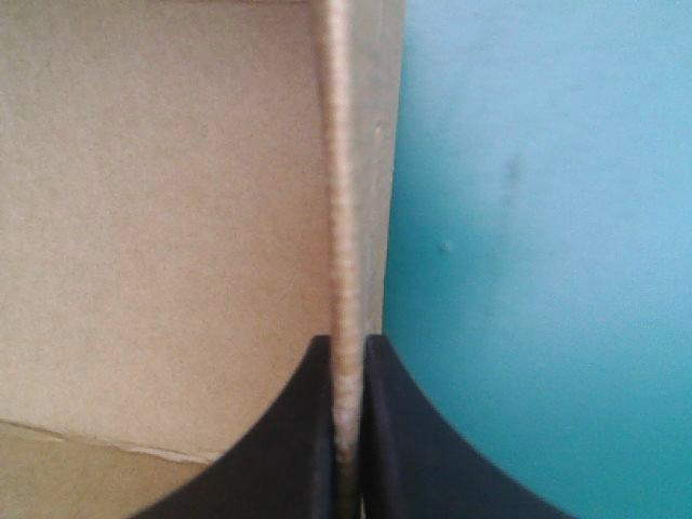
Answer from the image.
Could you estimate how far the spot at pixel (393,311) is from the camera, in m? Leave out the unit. 0.214
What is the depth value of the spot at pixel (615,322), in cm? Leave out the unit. 20.1
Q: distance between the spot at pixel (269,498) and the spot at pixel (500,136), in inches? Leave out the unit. 6.5
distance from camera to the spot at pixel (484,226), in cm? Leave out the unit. 20.4
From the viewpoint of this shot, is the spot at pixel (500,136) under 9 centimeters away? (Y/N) N.
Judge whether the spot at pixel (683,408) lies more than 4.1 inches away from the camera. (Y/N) Y.
